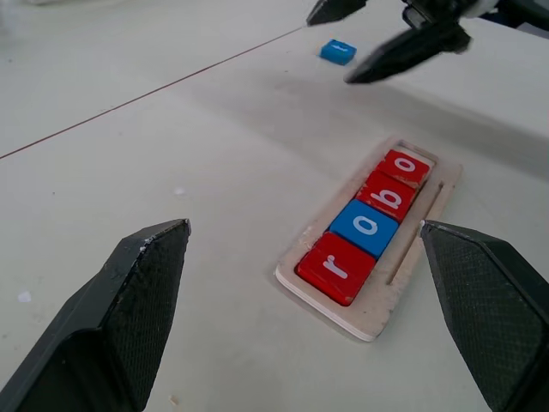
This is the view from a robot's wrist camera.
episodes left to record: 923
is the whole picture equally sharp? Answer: no, the dark gripper at the top is a bit blurry while the tray with the letters is clearer.
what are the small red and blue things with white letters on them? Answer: letter blocks
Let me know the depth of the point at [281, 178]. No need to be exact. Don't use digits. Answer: Twenty-three centimetres.
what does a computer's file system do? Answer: it organizes how files are stored on a drive and found again later.
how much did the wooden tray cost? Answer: can't tell from a photo
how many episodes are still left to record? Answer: there are 923 episodes left to record.
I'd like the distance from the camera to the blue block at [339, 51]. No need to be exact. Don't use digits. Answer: Thirty-five centimetres.
